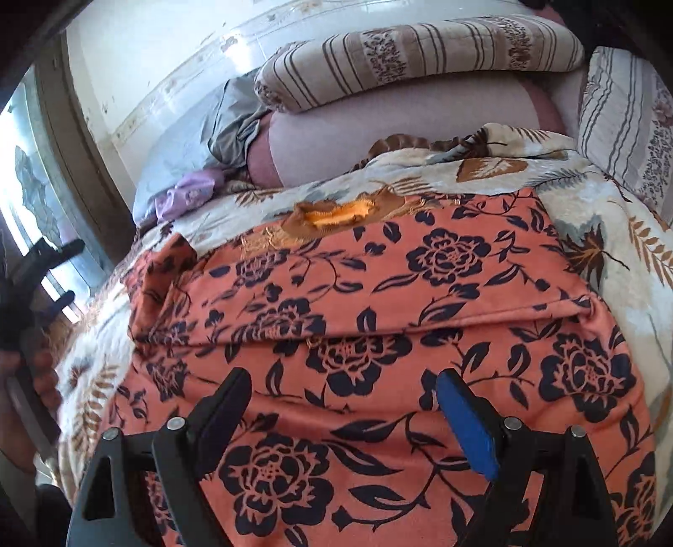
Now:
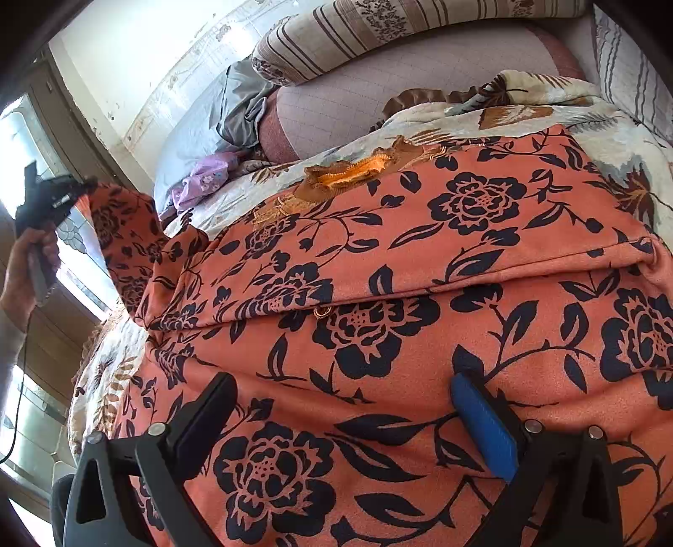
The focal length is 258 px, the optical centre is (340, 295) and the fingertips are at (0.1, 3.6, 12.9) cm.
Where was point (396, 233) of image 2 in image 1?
[378, 279]
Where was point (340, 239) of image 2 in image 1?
[329, 279]
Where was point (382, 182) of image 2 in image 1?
[367, 230]
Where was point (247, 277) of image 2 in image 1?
[241, 304]
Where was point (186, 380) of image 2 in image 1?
[184, 393]
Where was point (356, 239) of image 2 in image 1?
[343, 281]
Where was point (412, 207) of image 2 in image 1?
[393, 257]
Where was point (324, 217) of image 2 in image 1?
[314, 256]
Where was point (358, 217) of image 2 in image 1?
[345, 261]
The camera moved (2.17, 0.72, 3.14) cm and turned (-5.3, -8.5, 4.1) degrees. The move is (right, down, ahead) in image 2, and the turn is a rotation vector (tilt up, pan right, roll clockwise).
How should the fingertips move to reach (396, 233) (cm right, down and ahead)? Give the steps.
In image 1: (378, 279)
Lens distortion: too large to triangulate
Estimated depth ~ 16.8 cm
Right of the camera ~ 3.7 cm
Down from the camera ~ -4.2 cm
From the fingertips = (right, down, depth) - fingertips = (3.7, -4.2, 16.8) - (0.1, 3.6, 12.9) = (3.6, -7.8, 3.9) cm
If I closed now, would that point be between the fingertips? no
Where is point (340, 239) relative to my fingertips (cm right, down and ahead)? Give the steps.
In image 1: (329, 279)
Lens distortion: small
Without the rotation = (329, 279) rotated by (5.3, 8.5, -4.1) degrees = (365, 254)
Shift in x = 365 - 340 = 25 px
Pixels from centre = 365 - 340 = 25 px
Depth = (focal length * move right - pixels from centre * move ahead) / shift = (258 * 2.17 - 25 * 3.14) / 25 = (559.86 - 78.5) / 25 = 481.36 / 25 = 19.3 cm
Right of the camera = (x - centre x) * depth / focal length = (340 - 340) * 19.3 / 258 = 0.0 cm
Down from the camera = (y - centre y) * depth / focal length = (239 - 295) * 19.3 / 258 = -4.2 cm
From the fingertips = (right, down, depth) - fingertips = (0.0, -4.2, 19.3) - (0.1, 3.6, 12.9) = (-0.1, -7.8, 6.4) cm
If I closed now, would that point be between the fingertips? no
